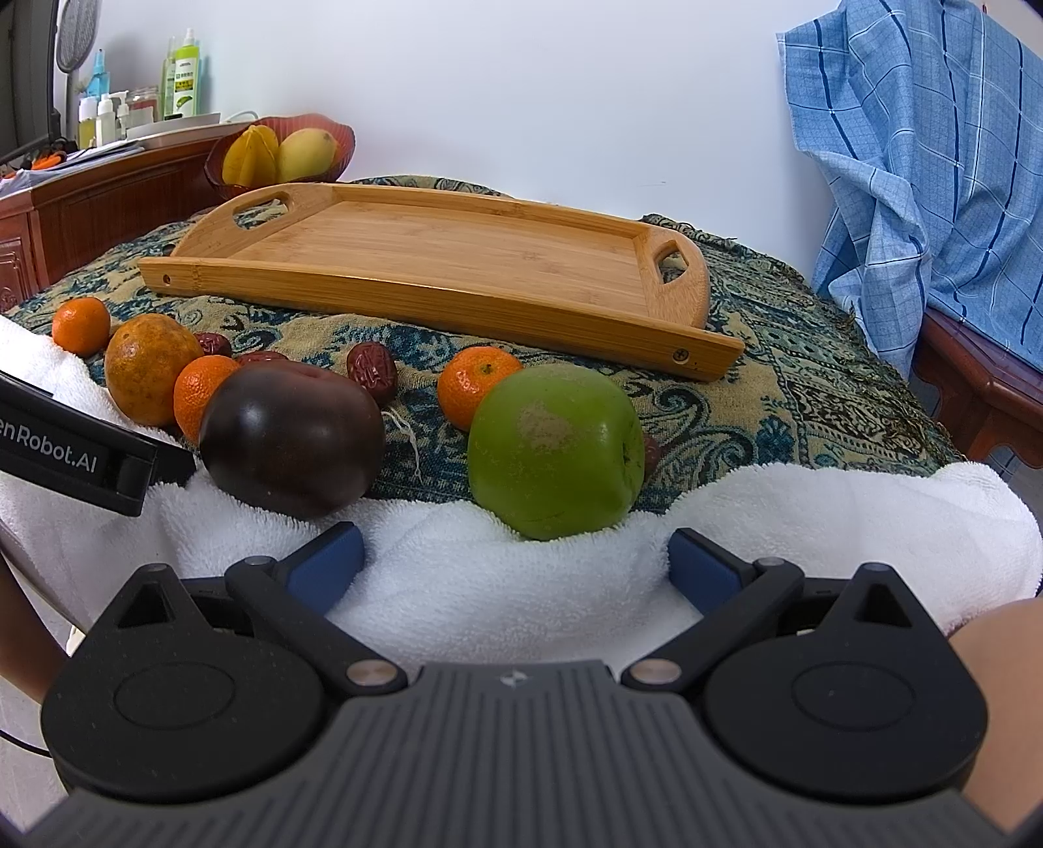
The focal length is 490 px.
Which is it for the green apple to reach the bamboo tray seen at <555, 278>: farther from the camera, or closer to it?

Farther.

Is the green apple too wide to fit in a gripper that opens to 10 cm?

Nope.

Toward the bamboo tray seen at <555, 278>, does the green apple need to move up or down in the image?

Up.

